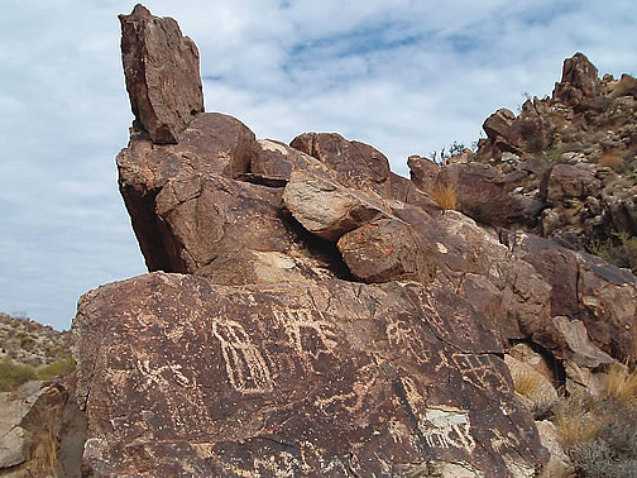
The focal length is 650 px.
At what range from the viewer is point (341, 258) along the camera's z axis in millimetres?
6428

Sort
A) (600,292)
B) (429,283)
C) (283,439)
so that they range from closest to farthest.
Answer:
(283,439) < (429,283) < (600,292)

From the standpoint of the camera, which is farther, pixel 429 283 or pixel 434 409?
pixel 429 283

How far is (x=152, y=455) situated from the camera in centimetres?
379

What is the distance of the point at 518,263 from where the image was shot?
26.3 feet

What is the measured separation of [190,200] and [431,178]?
17.0 ft

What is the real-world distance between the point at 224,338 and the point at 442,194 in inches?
232

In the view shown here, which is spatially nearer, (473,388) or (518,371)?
(473,388)

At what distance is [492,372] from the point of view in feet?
18.0

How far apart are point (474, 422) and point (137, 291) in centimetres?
273

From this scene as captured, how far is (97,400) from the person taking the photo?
397cm

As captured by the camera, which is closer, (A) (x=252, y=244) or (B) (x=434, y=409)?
(B) (x=434, y=409)

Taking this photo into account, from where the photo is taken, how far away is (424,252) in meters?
6.45

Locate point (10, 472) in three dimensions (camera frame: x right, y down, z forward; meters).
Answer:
(-2.47, 1.87, 5.20)

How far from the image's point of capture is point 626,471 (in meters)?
5.21

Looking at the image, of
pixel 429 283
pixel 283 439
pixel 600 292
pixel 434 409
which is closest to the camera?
pixel 283 439

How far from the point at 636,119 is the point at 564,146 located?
239 cm

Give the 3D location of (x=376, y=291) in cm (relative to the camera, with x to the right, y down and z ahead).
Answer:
(50, 46, 563)

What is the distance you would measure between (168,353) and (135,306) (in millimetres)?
433

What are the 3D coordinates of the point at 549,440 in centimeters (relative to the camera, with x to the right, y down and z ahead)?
(197, 172, 550)

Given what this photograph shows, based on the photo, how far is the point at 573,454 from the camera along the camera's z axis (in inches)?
213

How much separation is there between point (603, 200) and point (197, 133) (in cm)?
1069

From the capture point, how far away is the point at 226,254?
20.4ft
